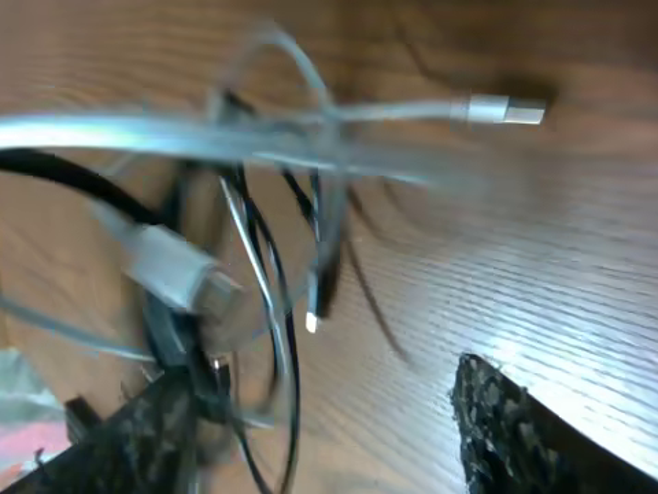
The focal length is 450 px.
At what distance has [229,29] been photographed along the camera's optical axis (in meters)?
0.271

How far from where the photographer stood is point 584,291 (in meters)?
0.168

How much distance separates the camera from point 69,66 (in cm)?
44.0

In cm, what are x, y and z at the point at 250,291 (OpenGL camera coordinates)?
(-5.4, -3.0, -30.3)

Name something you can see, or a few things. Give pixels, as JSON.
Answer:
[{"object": "cables", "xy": [292, 132]}]

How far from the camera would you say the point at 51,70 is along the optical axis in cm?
47.1

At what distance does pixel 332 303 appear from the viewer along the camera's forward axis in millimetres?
254

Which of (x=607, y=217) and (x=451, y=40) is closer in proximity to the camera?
(x=607, y=217)

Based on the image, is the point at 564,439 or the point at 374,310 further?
the point at 374,310

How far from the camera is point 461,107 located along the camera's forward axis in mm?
186

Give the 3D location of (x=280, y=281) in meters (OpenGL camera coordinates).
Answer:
(-0.031, -0.022, -0.281)

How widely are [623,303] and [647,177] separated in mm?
45

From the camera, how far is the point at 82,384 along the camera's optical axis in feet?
1.935

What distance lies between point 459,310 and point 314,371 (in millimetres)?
110

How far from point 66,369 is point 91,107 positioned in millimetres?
403

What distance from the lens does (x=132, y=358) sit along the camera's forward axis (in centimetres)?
45.9

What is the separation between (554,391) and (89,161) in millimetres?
450
